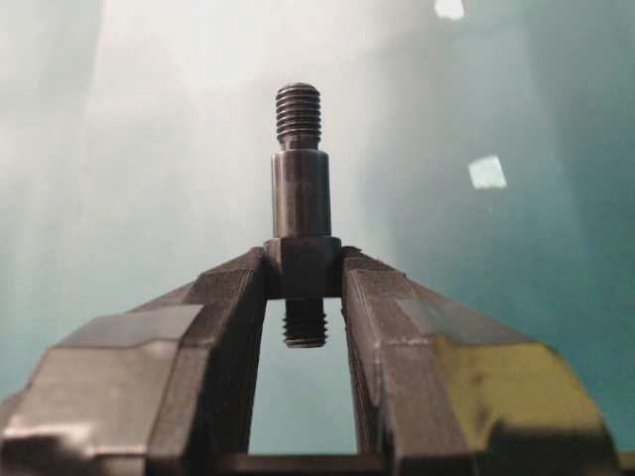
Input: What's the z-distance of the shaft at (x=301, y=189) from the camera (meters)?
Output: approximately 0.159 meters
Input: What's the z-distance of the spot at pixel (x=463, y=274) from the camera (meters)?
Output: approximately 0.200 meters
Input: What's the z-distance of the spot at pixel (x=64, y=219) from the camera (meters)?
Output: approximately 0.278 meters
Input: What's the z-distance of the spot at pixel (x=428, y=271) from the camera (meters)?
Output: approximately 0.205 meters
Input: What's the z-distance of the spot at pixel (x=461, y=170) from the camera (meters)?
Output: approximately 0.208 meters
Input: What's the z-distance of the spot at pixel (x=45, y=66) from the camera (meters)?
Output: approximately 0.301 meters
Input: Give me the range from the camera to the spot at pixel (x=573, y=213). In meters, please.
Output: approximately 0.191 meters
